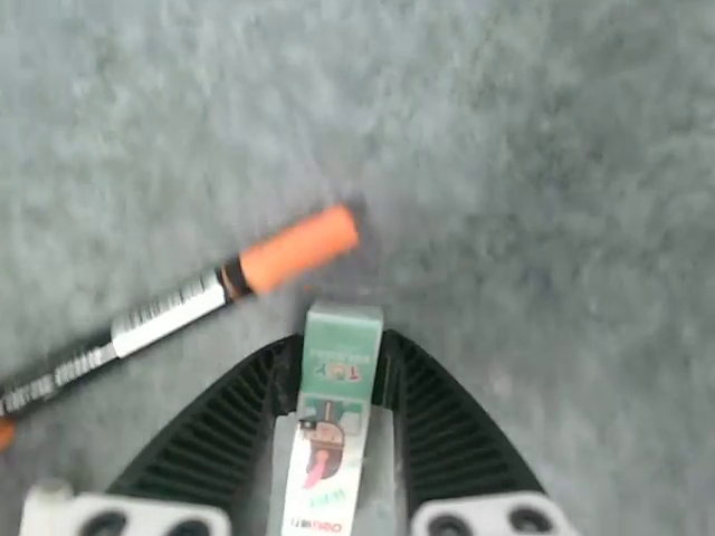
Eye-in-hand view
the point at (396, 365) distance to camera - 11.2 cm.
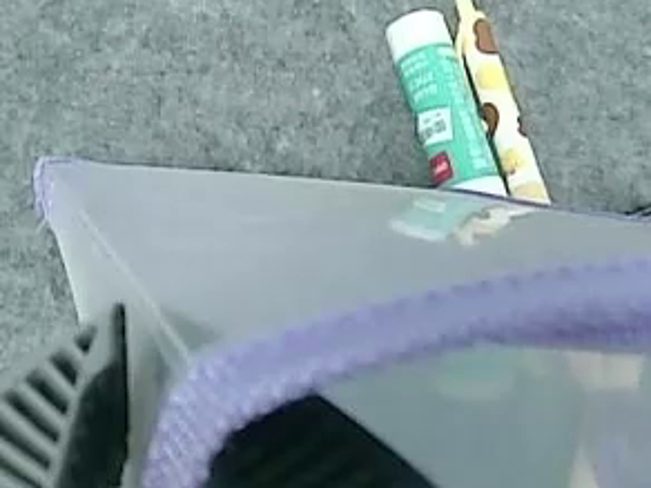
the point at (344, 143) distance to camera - 33.0 cm.
